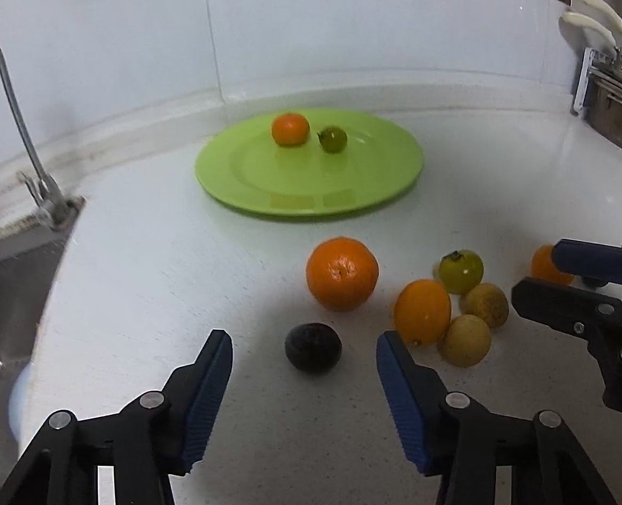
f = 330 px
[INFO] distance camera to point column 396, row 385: 0.092 m
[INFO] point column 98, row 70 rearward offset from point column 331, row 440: 0.155 m
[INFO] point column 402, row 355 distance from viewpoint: 0.099 m
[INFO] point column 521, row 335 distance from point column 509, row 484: 0.092 m
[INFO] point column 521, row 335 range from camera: 0.169 m
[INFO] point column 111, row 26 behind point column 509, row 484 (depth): 0.154 m
